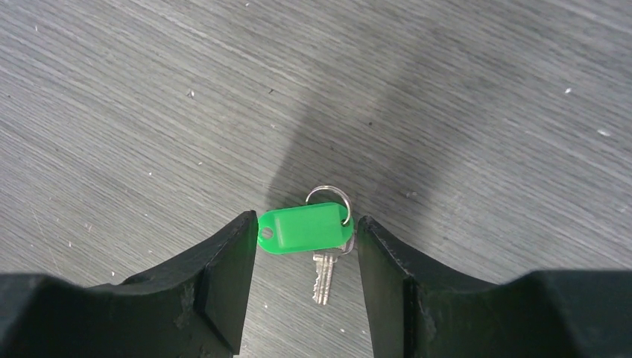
**gripper too close to the thin metal key at (326, 256). which way should it move sideways, left or right?**
Left.

**Imagine sliding the green key at (299, 229) to where the thin metal key at (326, 256) is: how far left/right, up/down and forward/back does it go, by the camera's axes? Measure in centimetres.**
1.3 cm right, 1.6 cm down, 1.3 cm forward.

